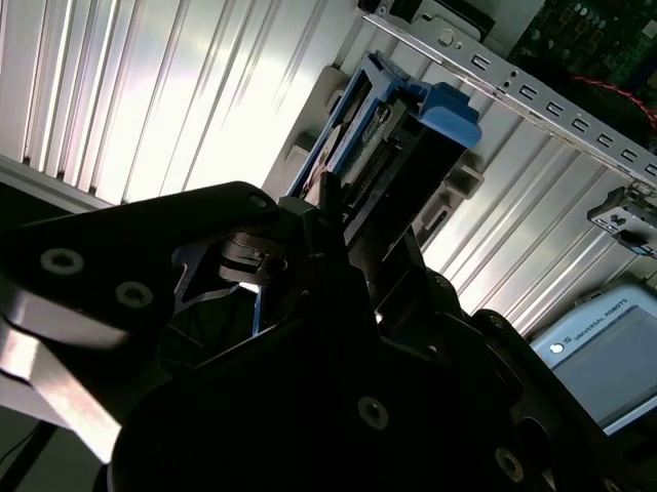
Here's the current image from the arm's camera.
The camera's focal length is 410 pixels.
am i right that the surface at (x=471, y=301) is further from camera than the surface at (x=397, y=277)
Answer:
Yes.
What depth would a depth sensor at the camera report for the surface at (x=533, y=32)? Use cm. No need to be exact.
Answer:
37
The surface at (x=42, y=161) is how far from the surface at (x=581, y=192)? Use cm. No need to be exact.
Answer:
64
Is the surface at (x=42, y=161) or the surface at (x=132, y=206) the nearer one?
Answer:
surface at (x=132, y=206)
